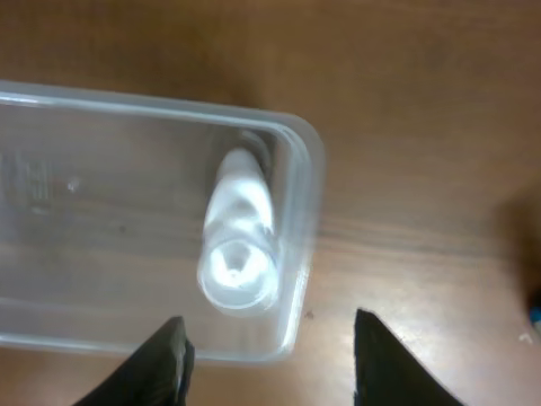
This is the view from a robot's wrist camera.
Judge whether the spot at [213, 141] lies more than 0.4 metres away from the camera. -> No.
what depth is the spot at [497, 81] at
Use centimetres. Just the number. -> 26.0
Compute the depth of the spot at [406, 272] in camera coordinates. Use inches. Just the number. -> 11.7
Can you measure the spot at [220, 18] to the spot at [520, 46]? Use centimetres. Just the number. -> 20.6
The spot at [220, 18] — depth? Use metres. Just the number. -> 0.241
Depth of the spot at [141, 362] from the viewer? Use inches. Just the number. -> 2.6
